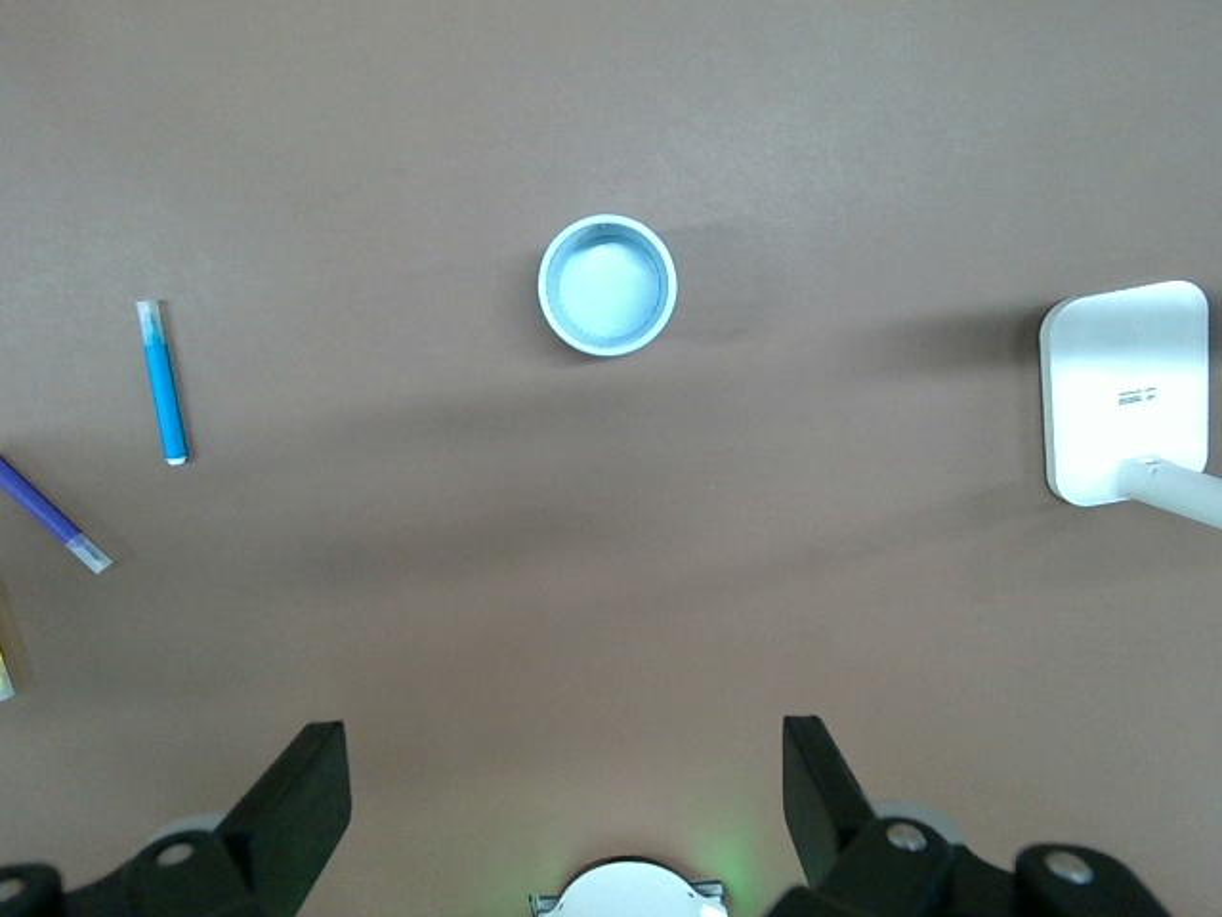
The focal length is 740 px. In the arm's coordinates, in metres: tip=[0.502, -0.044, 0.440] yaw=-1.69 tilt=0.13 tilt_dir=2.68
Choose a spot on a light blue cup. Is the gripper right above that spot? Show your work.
Light blue cup: pixel (608, 285)
Spot straight below the gripper: (619, 407)
Offset right in the image ≈ -0.006 m
Offset up in the image ≈ 0.095 m
Image right, in the arm's axes = (cos(yaw), sin(yaw)) = (cos(-1.69), sin(-1.69)) = (-0.119, -0.993)
Image up, in the arm's axes = (-sin(yaw), cos(yaw)) = (0.993, -0.119)
Move = offset right × image right + offset up × image up = -0.006 × (-0.119, -0.993) + 0.095 × (0.993, -0.119) = (0.095, -0.005) m
Goal = tip + move = (0.502, -0.044) + (0.095, -0.005) = (0.597, -0.049) m
Distance to move = √(0.095² + (-0.005)²) = 0.095 m
Lined up (within 0.02 m)? 0.095 ≥ 0.02, so no
